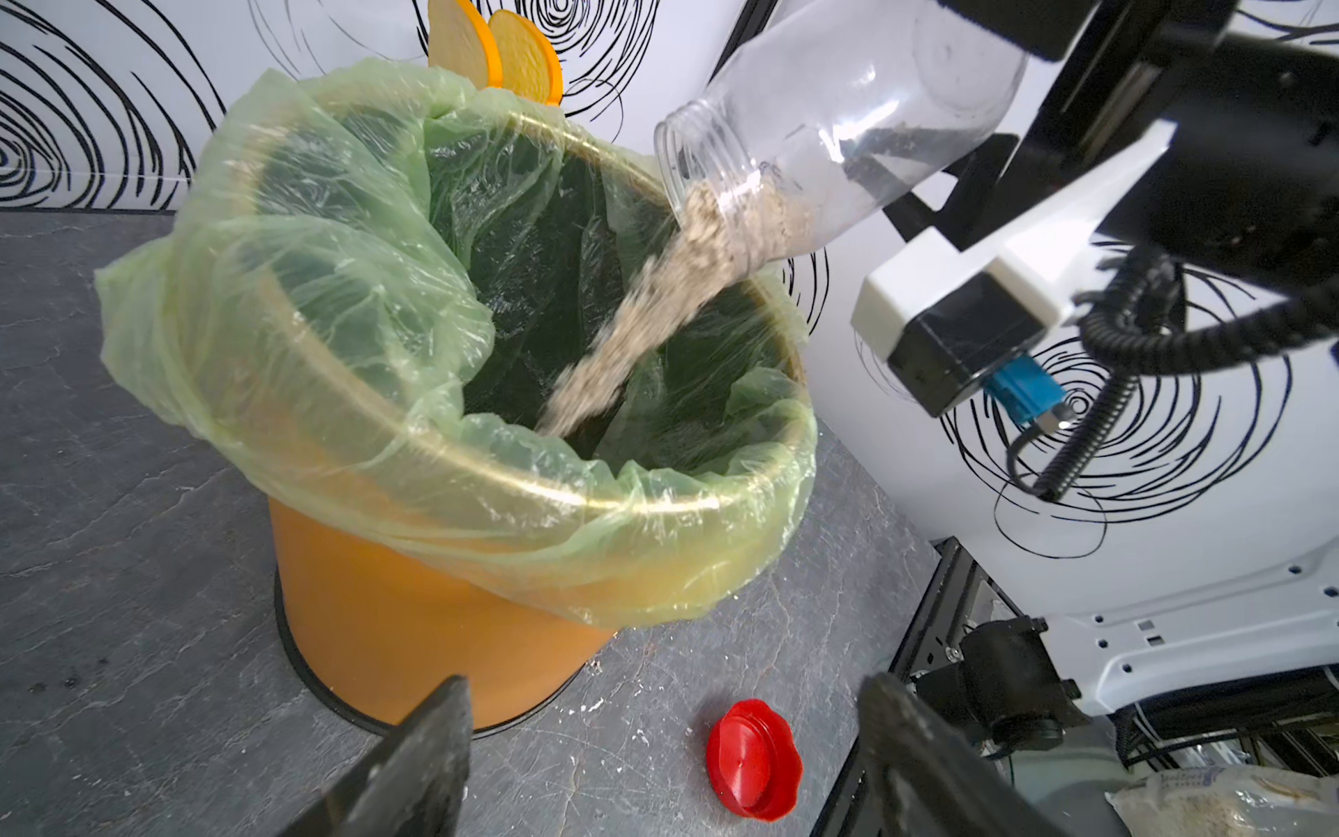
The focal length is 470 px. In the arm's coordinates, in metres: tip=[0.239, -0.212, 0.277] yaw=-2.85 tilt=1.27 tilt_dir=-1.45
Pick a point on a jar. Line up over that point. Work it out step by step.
Jar: at (858, 109)
Spot straight below the gripper: (439, 823)
Offset right in the picture ≈ 0.031 m
Offset up in the picture ≈ 0.152 m
Picture right, in the arm's axes = (cos(yaw), sin(yaw)) = (cos(-2.85), sin(-2.85)) = (-0.958, -0.287)
Picture up, in the arm's axes = (-sin(yaw), cos(yaw)) = (0.287, -0.958)
Move = offset right · picture right + offset up · picture up = 0.031 · (-0.958, -0.287) + 0.152 · (0.287, -0.958) = (0.014, -0.155) m
New position = tip + move = (0.239, -0.212) + (0.014, -0.155) = (0.253, -0.367) m
Length of the move = √(0.014² + (-0.155)²) = 0.156 m
Lined up to begin with (within 0.02 m)? 0.156 ≥ 0.02, so no
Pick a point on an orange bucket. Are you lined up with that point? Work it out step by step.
Orange bucket: at (383, 626)
Spot straight below the gripper: (439, 823)
Offset right in the picture ≈ -0.059 m
Offset up in the picture ≈ 0.050 m
Picture right, in the arm's axes = (cos(yaw), sin(yaw)) = (cos(-2.85), sin(-2.85)) = (-0.958, -0.287)
Picture up, in the arm's axes = (-sin(yaw), cos(yaw)) = (0.287, -0.958)
Move = offset right · picture right + offset up · picture up = -0.059 · (-0.958, -0.287) + 0.050 · (0.287, -0.958) = (0.071, -0.031) m
New position = tip + move = (0.239, -0.212) + (0.071, -0.031) = (0.310, -0.243) m
Length of the move = √(0.071² + (-0.031)²) = 0.077 m
Lined up (within 0.02 m)? 0.077 ≥ 0.02, so no
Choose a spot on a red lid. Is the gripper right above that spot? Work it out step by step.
Red lid: at (755, 768)
Spot straight below the gripper: (439, 823)
Offset right in the picture ≈ 0.226 m
Offset up in the picture ≈ 0.039 m
Picture right, in the arm's axes = (cos(yaw), sin(yaw)) = (cos(-2.85), sin(-2.85)) = (-0.958, -0.287)
Picture up, in the arm's axes = (-sin(yaw), cos(yaw)) = (0.287, -0.958)
Move = offset right · picture right + offset up · picture up = 0.226 · (-0.958, -0.287) + 0.039 · (0.287, -0.958) = (-0.205, -0.102) m
New position = tip + move = (0.239, -0.212) + (-0.205, -0.102) = (0.034, -0.314) m
Length of the move = √((-0.205)² + (-0.102)²) = 0.229 m
Lined up (within 0.02 m)? 0.229 ≥ 0.02, so no
